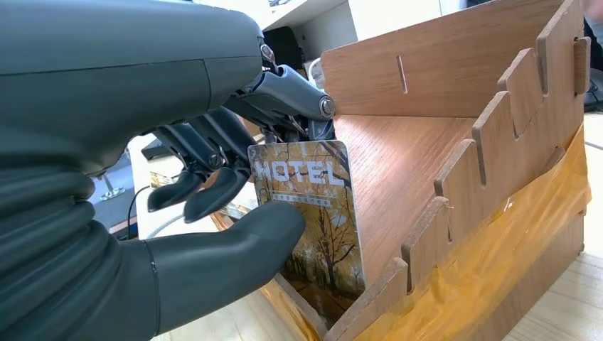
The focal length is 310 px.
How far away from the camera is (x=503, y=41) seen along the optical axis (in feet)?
0.628

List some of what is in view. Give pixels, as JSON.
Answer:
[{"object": "box", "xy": [441, 134]}, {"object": "room key card", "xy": [313, 213]}]

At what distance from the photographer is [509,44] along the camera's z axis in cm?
18.9

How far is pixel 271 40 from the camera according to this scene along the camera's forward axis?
0.874 metres

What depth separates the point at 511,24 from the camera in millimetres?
184

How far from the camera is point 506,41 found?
0.190 metres
